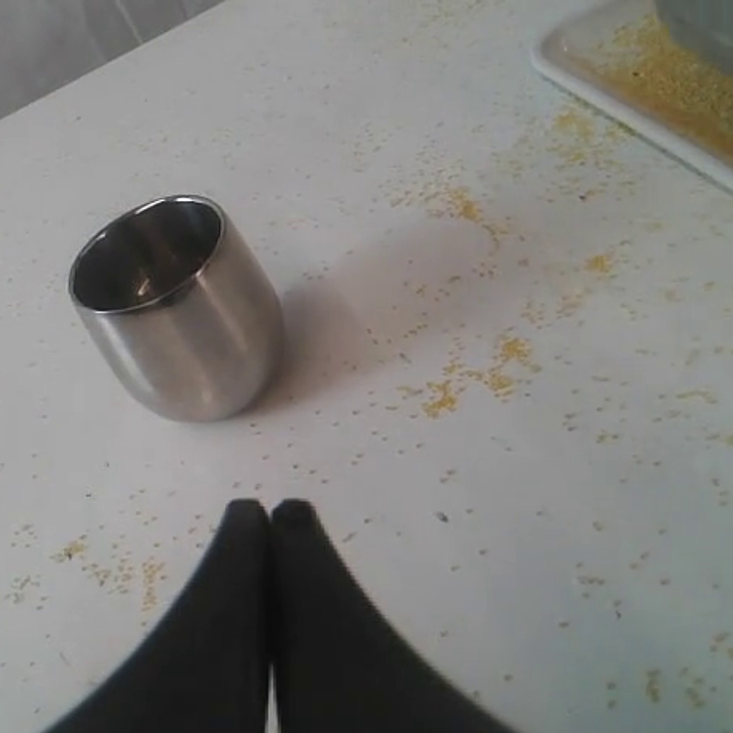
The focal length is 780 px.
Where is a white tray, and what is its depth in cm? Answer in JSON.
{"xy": [570, 43], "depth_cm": 43.2}
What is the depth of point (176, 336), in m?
0.285
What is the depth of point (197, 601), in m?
0.086
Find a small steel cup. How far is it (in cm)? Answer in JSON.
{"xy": [173, 296], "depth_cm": 27.7}
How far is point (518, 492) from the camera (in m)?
0.258
